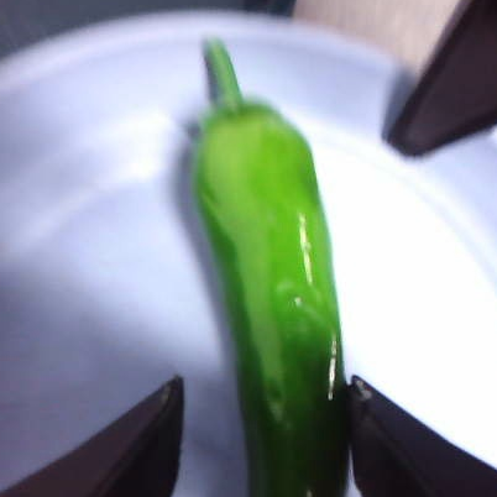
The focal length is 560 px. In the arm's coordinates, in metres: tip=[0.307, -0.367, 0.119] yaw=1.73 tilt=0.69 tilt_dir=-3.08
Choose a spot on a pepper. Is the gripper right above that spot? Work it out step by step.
Pepper: at (255, 183)
Spot straight below the gripper: (266, 422)
Offset right in the picture ≈ -0.004 m
Offset up in the picture ≈ 0.057 m
Picture right, in the arm's axes = (cos(yaw), sin(yaw)) = (cos(1.73), sin(1.73)) = (-0.159, 0.987)
Picture up, in the arm's axes = (-sin(yaw), cos(yaw)) = (-0.987, -0.159)
Move = offset right × picture right + offset up × picture up = -0.004 × (-0.159, 0.987) + 0.057 × (-0.987, -0.159) = (-0.056, -0.013) m
New position = tip + move = (0.307, -0.367) + (-0.056, -0.013) = (0.251, -0.380) m
Distance to move = √((-0.056)² + (-0.013)²) = 0.057 m
Lined up (within 0.02 m)? 0.057 ≥ 0.02, so no
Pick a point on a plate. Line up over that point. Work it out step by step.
Plate: at (41, 284)
Spot straight below the gripper: (266, 422)
Offset right in the picture ≈ -0.067 m
Offset up in the picture ≈ 0.043 m
Picture right, in the arm's axes = (cos(yaw), sin(yaw)) = (cos(1.73), sin(1.73)) = (-0.159, 0.987)
Picture up, in the arm's axes = (-sin(yaw), cos(yaw)) = (-0.987, -0.159)
Move = offset right × picture right + offset up × picture up = -0.067 × (-0.159, 0.987) + 0.043 × (-0.987, -0.159) = (-0.032, -0.073) m
New position = tip + move = (0.307, -0.367) + (-0.032, -0.073) = (0.275, -0.440) m
Distance to move = √((-0.032)² + (-0.073)²) = 0.080 m
Lined up before the move (within 0.02 m)? 0.080 ≥ 0.02, so no
